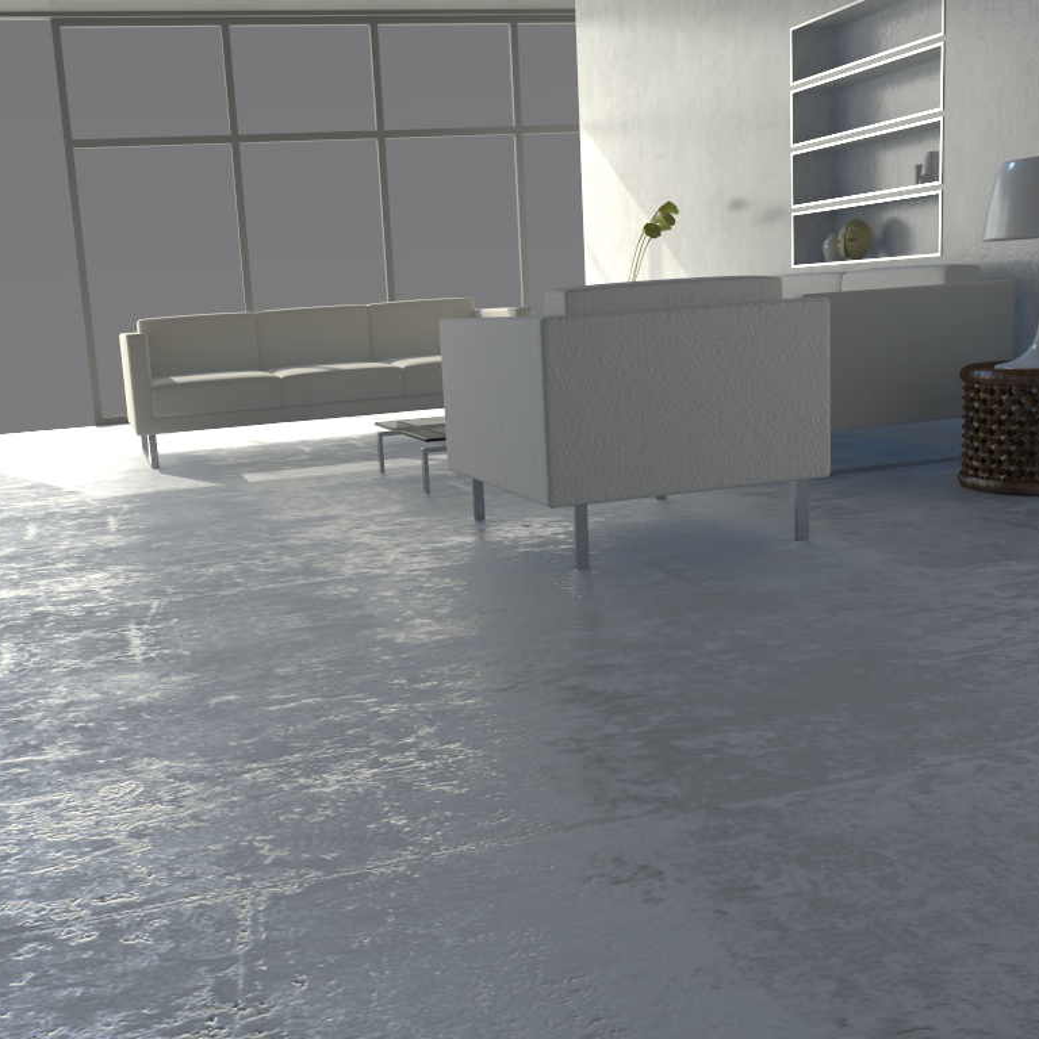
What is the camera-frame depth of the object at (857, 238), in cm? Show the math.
Edge pixels: (856, 218), (856, 259)
Physical size parallel to the image plane ≈ 17.2 cm
Apparent size = 259 - 218 = 41 px
Focal length ≈ 1200 px
Distance = focal length · physical size / apparent size = 1200 · 17.2 / 41 = 503.4 cm
